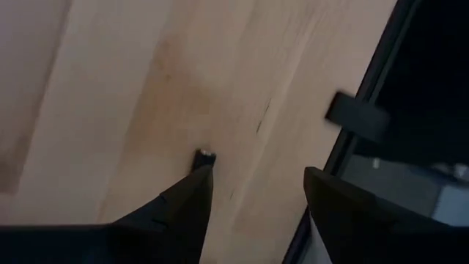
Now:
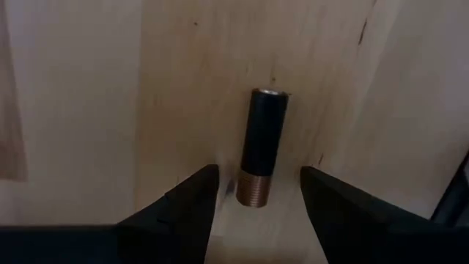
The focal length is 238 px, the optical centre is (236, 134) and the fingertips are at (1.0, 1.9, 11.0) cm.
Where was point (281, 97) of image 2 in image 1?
[212, 157]
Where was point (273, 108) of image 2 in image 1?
[206, 162]
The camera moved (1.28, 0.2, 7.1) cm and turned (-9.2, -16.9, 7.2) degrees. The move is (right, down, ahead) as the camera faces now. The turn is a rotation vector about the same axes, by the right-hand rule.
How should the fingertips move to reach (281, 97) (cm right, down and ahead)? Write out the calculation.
Match in image 1: (212, 157)
Lens distortion: small
Without the rotation = (212, 157) rotated by (9.2, 16.9, -7.2) degrees = (284, 117)
Shift in y = 117 − 97 = 20 px
Pixels from centre = 117 − 134 = -17 px
Depth = (focal length × move down − pixels from centre × move ahead) ÷ shift = (238 × 0.2 − (-17) × 7.1) ÷ 20 = (47.6 − (-120.7)) ÷ 20 = 168.3 ÷ 20 = 8.4 cm
Right of the camera = (x − centre x) × depth ÷ focal length = (281 − 236) × 8.4 ÷ 238 = 1.6 cm
Down from the camera = (y − centre y) × depth ÷ focal length = (97 − 134) × 8.4 ÷ 238 = -1.3 cm
Offset = (right, down, depth) − fingertips = (1.6, -1.3, 8.4) − (1.0, 1.9, 11.0) = (0.6, -3.2, -2.6) cm
Would the fingertips close on that exact spot? no
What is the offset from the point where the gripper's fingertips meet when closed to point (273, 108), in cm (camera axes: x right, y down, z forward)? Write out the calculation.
Match in image 1: (206, 162)
Lens distortion: small, but the point shifts too little to triangulate reliably
Depth ≈ 9.2 cm
Right of the camera = (x − centre x) × depth ÷ focal length = (273 − 236) × 9.2 ÷ 238 = 1.4 cm
Down from the camera = (y − centre y) × depth ÷ focal length = (108 − 134) × 9.2 ÷ 238 = -1.0 cm
Offset = (right, down, depth) − fingertips = (1.4, -1.0, 9.2) − (1.0, 1.9, 11.0) = (0.4, -2.9, -1.8) cm
Would the fingertips close on that exact spot? no
